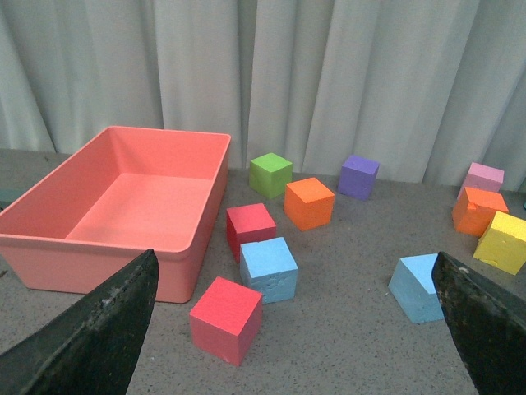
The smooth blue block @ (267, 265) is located 311 millimetres from the end effector's fingertips.
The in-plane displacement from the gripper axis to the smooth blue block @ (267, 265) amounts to 4 millimetres left and 204 millimetres down.
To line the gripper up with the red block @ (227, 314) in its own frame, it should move 47 millimetres left and 205 millimetres down.
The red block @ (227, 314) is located 263 millimetres from the end effector's fingertips.
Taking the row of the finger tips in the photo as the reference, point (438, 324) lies below it.
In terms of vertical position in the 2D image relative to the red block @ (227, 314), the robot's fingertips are further up.
